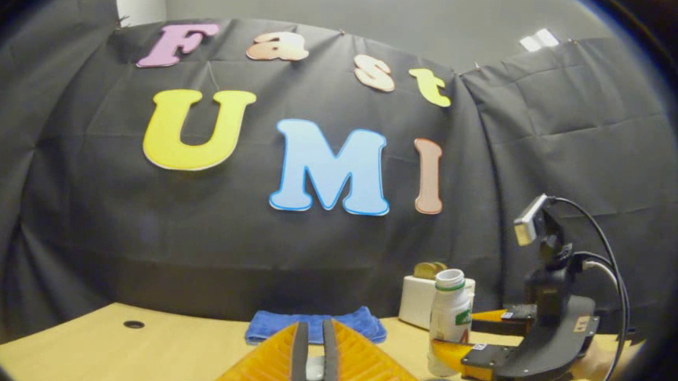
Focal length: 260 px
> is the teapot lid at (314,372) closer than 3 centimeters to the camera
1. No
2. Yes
1. No
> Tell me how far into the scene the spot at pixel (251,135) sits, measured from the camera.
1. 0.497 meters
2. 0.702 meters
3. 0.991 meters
2. 0.702 meters
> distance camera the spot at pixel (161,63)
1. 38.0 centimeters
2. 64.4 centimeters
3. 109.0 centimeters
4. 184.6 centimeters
2. 64.4 centimeters
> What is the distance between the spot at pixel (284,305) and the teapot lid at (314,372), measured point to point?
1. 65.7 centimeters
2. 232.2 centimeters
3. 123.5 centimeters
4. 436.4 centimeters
1. 65.7 centimeters
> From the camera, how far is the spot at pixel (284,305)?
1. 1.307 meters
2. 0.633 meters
2. 0.633 meters
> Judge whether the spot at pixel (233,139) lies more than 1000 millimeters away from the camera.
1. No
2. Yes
1. No
